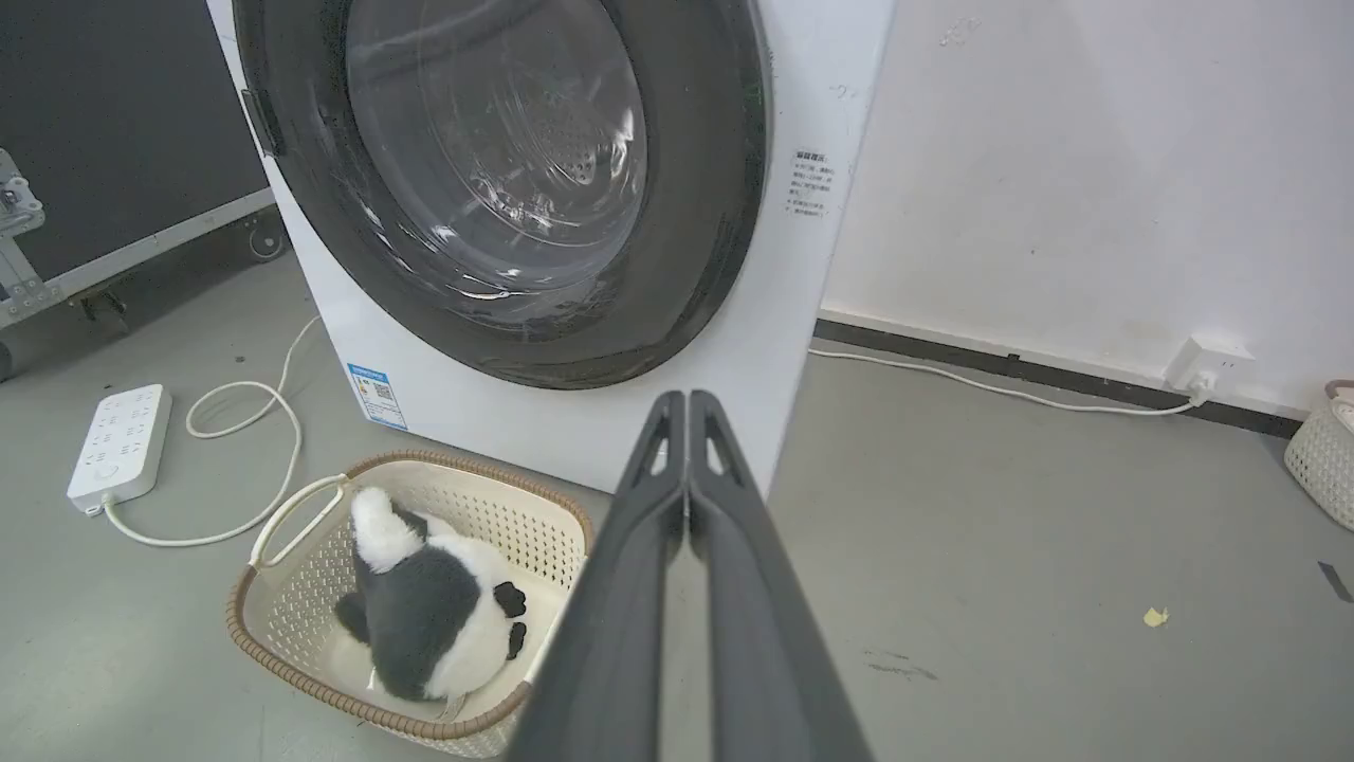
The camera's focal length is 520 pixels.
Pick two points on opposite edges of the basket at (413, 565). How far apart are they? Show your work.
Actual size ≈ 25.0 cm
Edges: (350, 713), (459, 458)
Apparent size = √((459 − 350)² + (713 − 458)²) = 277 px
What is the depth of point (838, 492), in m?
0.77
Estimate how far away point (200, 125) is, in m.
0.98
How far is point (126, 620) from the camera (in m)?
0.55
